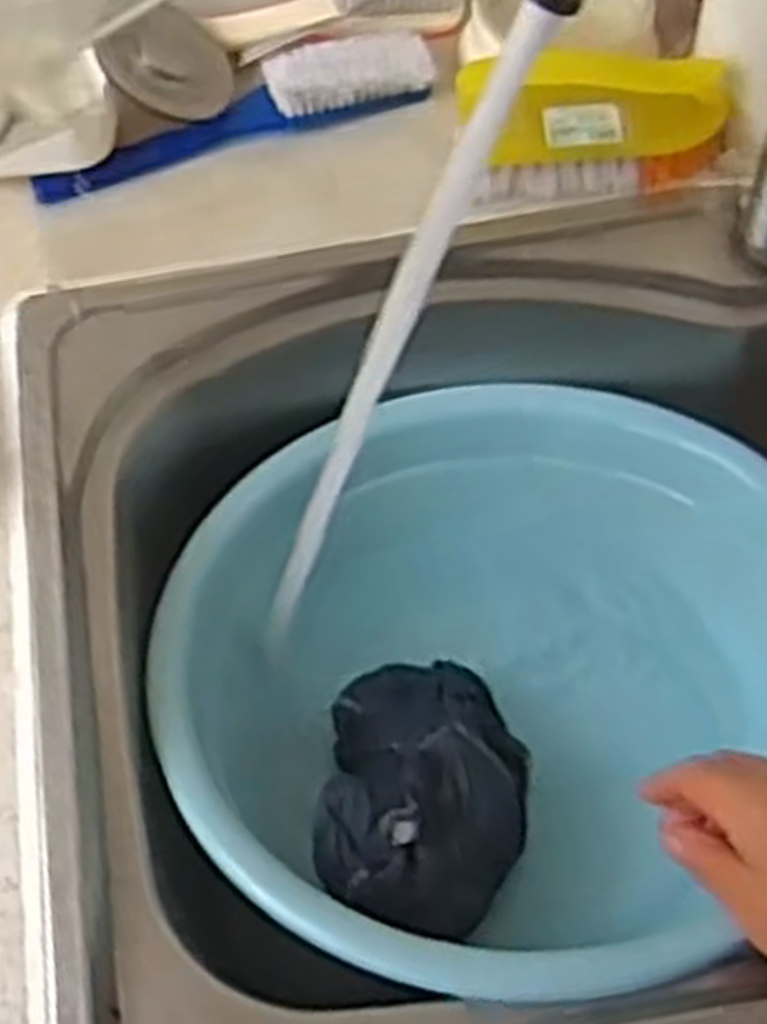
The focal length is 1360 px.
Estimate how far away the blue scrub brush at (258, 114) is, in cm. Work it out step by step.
Edges: (31, 178), (436, 63)
Physical span across the view ≈ 23.6 cm
Span in the image = √((436 - 31)² + (178 - 63)²) = 421 px
Depth = focal length × physical span / span in the image = 1360 × 23.6 / 421 = 76.2 cm
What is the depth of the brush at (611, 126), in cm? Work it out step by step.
Edges: (458, 120), (734, 101)
Physical span across the view ≈ 14.7 cm
Span in the image = √((734 - 458)² + (120 - 101)²) = 277 px
Depth = focal length × physical span / span in the image = 1360 × 14.7 / 277 = 72.2 cm
